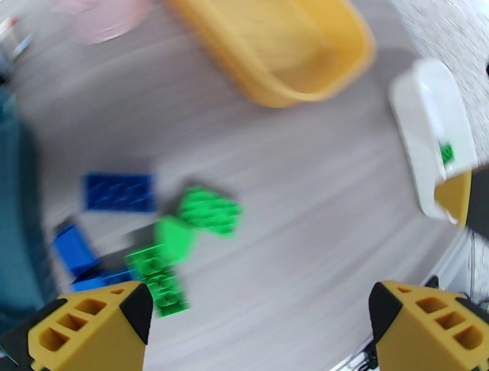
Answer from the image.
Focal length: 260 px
By how much should the gripper move forward to bring its tips level with the yellow tray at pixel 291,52? A rough figure will do. Spell it out. Twenty-five centimetres
Left of the end effector or right of it, where's the yellow tray? Right
Forward gap along the tool axis between gripper tips and the blue brick at pixel 109,192? A rough figure will do. Spell it out. Ten centimetres
does the gripper's pointing line pass within 5 centimetres of the blue brick at pixel 109,192 No
